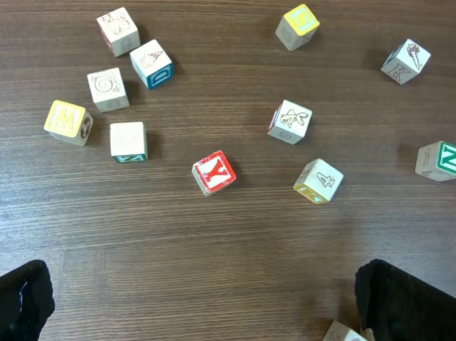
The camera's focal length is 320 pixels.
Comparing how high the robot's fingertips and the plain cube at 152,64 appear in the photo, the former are lower.
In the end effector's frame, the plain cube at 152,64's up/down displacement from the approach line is 2.1 cm up.
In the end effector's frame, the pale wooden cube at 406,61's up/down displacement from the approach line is 2.0 cm up.
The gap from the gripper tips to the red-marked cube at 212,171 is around 19.8 cm.
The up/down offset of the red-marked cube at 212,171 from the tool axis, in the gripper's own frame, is 6.3 cm down.
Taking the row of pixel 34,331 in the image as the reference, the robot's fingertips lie above it.
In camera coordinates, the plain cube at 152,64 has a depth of 30.9 cm.
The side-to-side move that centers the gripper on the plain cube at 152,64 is 5.5 cm left.
